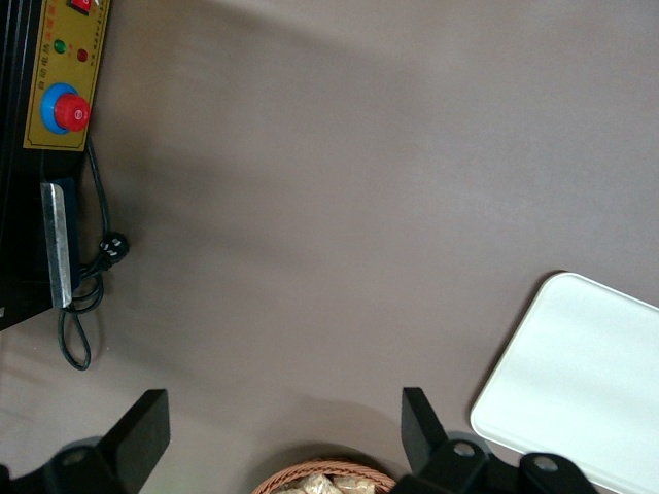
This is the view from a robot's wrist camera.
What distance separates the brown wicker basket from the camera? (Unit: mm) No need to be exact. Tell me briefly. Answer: The brown wicker basket sits 532 millimeters from the camera.
